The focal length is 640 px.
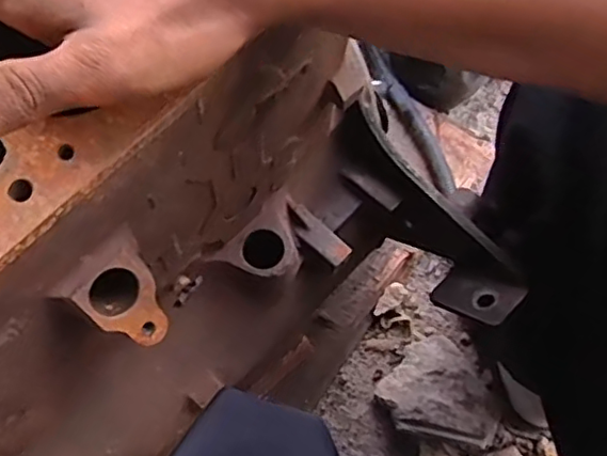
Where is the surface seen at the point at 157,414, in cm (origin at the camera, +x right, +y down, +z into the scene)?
(-11.9, 15.3, 50.2)

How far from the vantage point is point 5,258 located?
0.26 m

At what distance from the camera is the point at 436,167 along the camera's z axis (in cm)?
81.2

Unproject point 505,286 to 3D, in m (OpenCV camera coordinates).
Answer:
(0.161, 0.049, 0.526)

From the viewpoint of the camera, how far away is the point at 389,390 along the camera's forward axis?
0.72 meters

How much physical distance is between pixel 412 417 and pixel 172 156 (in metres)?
0.48

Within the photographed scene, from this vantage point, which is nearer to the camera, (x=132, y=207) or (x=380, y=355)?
(x=132, y=207)

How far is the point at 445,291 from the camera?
559 millimetres

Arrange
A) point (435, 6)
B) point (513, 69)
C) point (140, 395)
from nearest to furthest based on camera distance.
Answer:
point (435, 6)
point (513, 69)
point (140, 395)

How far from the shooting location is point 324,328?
0.74m

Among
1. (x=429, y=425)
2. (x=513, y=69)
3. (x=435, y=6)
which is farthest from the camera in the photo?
(x=429, y=425)

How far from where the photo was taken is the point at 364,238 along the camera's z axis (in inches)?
24.58

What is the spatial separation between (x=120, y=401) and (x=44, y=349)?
0.13 meters

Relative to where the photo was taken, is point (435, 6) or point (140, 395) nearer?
point (435, 6)

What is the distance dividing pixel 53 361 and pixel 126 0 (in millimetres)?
244

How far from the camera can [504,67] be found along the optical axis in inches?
11.77

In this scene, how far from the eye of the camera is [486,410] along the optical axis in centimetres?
73.1

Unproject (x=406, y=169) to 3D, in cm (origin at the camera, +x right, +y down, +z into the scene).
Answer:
(8.2, -4.6, 52.9)

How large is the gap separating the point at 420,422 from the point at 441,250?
22.1 cm

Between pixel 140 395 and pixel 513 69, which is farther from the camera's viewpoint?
pixel 140 395

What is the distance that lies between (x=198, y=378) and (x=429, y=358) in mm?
315

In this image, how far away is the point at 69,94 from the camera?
22.3 centimetres

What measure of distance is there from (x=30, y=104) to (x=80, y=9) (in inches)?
1.57
